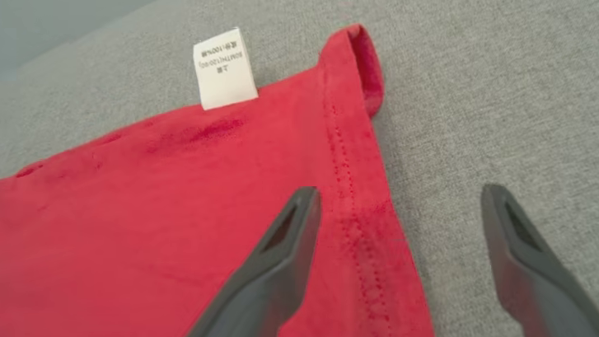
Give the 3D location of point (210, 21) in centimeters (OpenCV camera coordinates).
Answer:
(-5.5, -9.4, 27.4)

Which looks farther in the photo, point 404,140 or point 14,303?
point 14,303

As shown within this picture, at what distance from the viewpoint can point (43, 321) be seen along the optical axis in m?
0.190

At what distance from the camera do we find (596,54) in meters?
0.136

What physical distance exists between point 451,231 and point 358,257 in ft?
0.105

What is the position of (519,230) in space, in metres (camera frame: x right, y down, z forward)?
(0.048, 0.014, 0.081)

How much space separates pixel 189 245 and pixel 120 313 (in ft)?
0.116

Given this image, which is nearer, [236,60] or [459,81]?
[459,81]

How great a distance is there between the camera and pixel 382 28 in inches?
7.65

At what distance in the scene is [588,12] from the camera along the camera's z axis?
0.147 metres

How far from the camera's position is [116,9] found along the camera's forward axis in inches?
28.39

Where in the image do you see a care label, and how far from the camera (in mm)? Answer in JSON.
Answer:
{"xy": [226, 67], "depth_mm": 196}

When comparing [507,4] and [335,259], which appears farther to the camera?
[507,4]

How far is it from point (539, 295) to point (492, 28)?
13.6 cm

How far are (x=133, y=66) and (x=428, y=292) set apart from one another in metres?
0.238

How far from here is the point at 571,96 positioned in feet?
0.434

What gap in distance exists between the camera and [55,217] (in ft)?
0.721

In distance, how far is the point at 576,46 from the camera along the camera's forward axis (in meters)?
0.142
